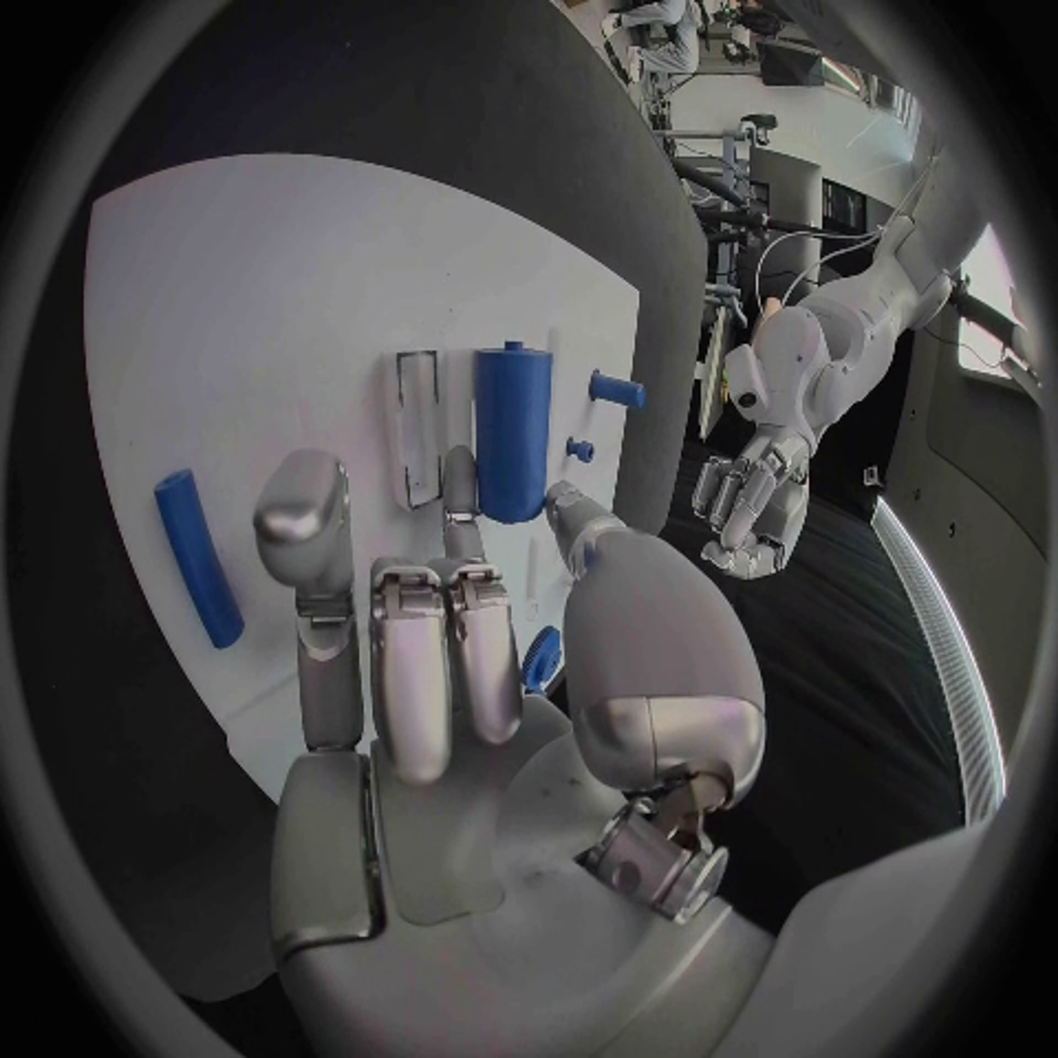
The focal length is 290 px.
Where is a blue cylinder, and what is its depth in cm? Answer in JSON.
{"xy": [512, 386], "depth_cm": 11.0}
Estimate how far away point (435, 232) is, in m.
0.103
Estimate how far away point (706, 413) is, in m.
1.241
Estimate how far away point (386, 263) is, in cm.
9.4
